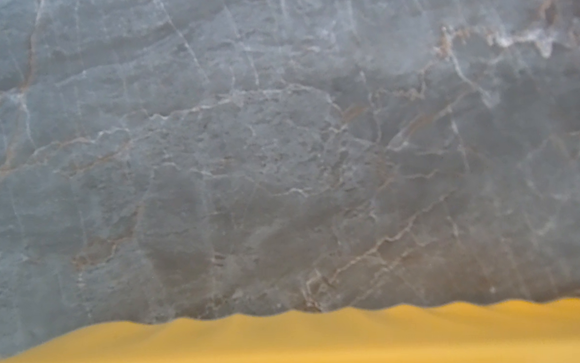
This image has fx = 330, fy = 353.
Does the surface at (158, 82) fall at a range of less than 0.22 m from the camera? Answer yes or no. Yes.
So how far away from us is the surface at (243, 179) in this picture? 0.104 m.
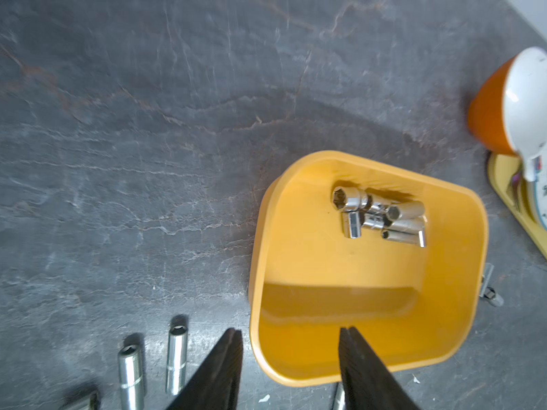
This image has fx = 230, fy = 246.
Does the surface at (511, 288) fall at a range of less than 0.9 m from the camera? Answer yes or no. Yes.
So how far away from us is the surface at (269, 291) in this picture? 0.221 m.
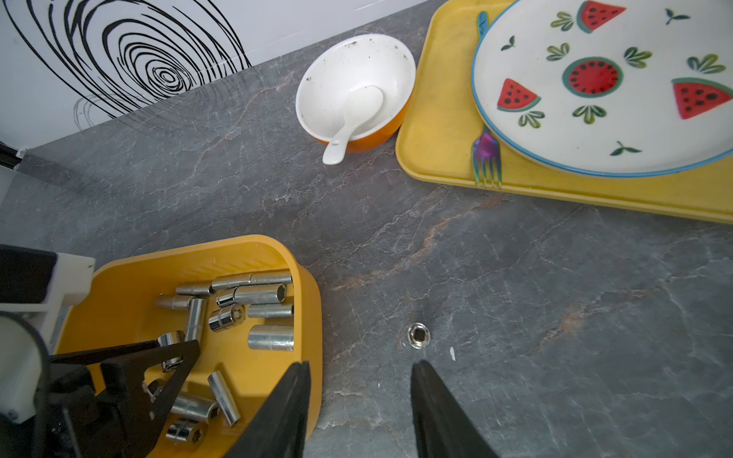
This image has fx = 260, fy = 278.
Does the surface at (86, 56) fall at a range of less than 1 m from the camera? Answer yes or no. Yes.
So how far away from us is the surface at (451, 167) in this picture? 0.242 m.
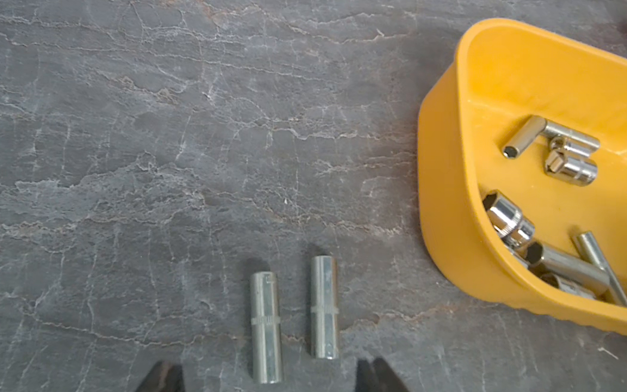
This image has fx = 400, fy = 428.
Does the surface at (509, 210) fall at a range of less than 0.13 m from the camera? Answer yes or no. No.
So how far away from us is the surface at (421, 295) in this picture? 0.253 m.
